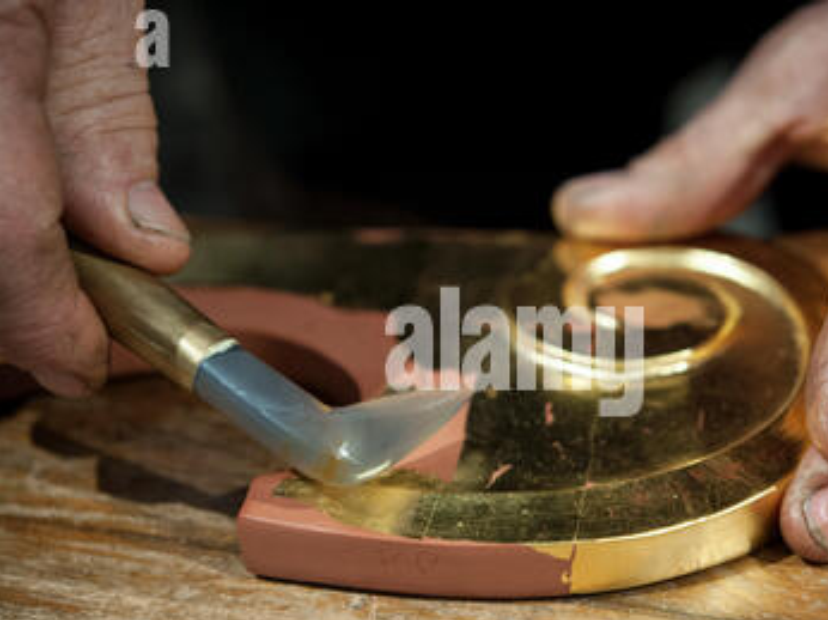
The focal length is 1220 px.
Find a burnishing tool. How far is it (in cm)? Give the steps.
Position in the image: (259, 381)
Endpoints: (72, 257), (403, 453)
Span in the image = √((403 - 72)² + (453 - 257)²) = 385 px
True span ≈ 7.3 cm
Depth = focal length × true span / span in the image = 1220 × 7.3 / 385 = 23.1 cm
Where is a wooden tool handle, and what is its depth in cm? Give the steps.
Position in the image: (149, 317)
Endpoints: (72, 254), (204, 360)
Span in the image = √((204 - 72)² + (360 - 254)²) = 169 px
True span ≈ 3.2 cm
Depth = focal length × true span / span in the image = 1220 × 3.2 / 169 = 23.1 cm
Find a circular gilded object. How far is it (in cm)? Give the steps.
Position in the image: (611, 467)
Endpoints: (352, 582), (826, 295)
Span in the image = √((826 - 352)² + (582 - 295)²) = 554 px
True span ≈ 11.0 cm
Depth = focal length × true span / span in the image = 1220 × 11.0 / 554 = 24.2 cm
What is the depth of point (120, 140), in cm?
24.0
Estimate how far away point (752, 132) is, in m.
0.32
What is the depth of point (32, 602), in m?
0.23
